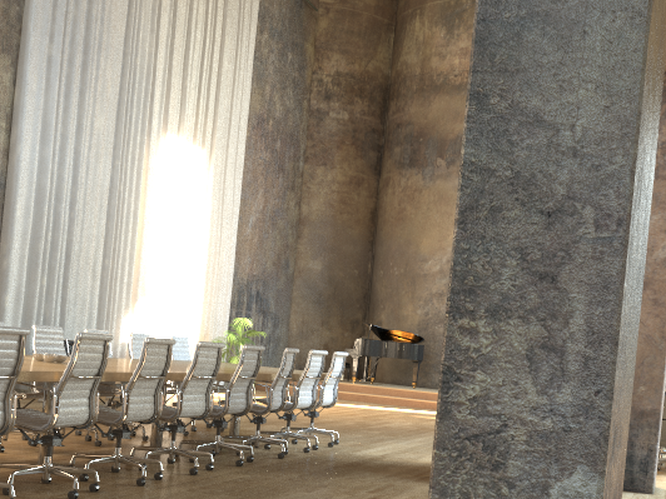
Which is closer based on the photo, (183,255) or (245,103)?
(183,255)

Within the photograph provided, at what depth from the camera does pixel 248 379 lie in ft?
30.9

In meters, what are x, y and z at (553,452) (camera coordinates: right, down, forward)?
(0.57, 0.52, 2.82)

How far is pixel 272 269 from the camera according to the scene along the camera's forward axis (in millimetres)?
24442

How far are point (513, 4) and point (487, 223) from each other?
1.89 ft

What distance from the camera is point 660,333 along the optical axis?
33.3 feet

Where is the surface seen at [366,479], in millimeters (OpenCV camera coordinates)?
(277, 1908, 8999)

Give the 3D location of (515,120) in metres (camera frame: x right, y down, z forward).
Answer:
(0.47, -0.33, 2.95)

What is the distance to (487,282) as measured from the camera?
115 inches

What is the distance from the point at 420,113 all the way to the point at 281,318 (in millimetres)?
5603

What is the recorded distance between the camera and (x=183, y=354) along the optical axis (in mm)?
12397

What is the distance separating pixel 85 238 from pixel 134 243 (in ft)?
4.84

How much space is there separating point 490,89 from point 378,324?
2283cm

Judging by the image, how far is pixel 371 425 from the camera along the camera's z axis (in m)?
15.5

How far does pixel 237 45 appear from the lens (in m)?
21.5

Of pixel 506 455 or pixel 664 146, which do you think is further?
pixel 664 146

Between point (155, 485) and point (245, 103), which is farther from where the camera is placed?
point (245, 103)

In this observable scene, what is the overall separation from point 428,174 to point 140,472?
57.9ft

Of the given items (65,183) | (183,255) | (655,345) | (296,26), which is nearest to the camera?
(655,345)

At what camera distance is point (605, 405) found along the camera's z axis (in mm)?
2797

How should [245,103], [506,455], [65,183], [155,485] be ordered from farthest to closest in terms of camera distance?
[245,103] > [65,183] > [155,485] > [506,455]

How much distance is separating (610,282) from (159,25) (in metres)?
16.4

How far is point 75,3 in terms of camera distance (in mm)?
15979
